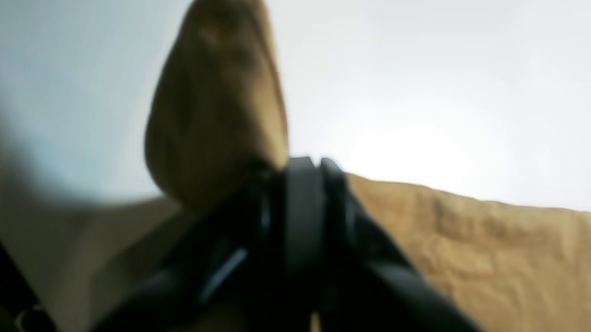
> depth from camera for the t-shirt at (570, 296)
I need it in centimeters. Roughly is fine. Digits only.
24
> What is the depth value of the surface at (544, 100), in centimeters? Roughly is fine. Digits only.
27
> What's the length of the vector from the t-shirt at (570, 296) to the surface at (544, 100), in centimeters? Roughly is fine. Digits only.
12
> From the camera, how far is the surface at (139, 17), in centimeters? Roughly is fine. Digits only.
21
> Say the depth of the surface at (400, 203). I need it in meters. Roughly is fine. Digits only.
0.22
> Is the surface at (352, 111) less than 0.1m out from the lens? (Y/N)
N.
